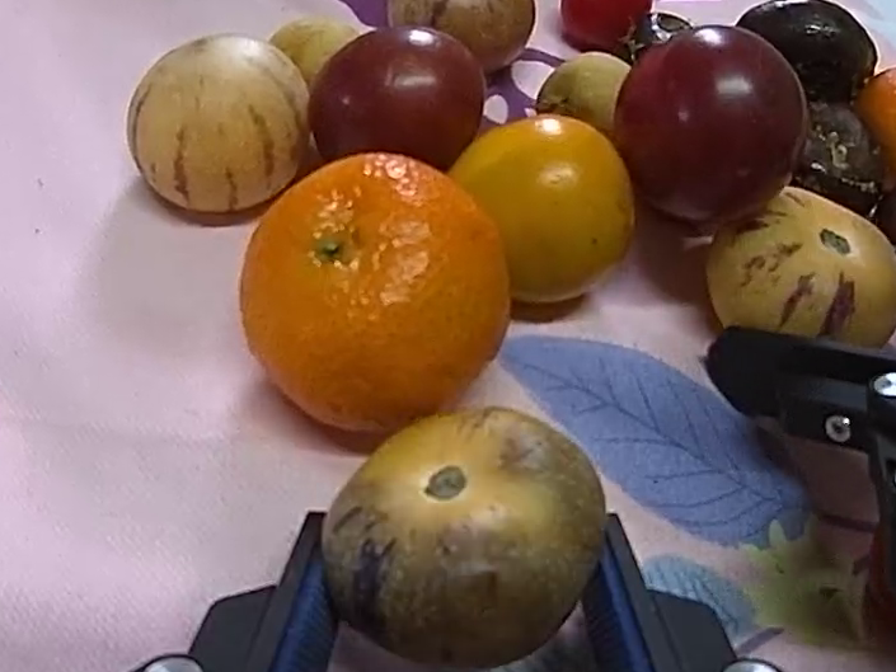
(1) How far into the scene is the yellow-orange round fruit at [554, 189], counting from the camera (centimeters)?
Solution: 14.7 centimeters.
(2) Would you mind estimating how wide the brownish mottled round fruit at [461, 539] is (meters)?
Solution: 0.035 meters.
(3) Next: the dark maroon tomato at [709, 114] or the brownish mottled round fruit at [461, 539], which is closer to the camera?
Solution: The brownish mottled round fruit.
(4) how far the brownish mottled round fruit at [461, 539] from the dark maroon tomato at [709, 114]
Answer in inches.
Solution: 3.6 inches.
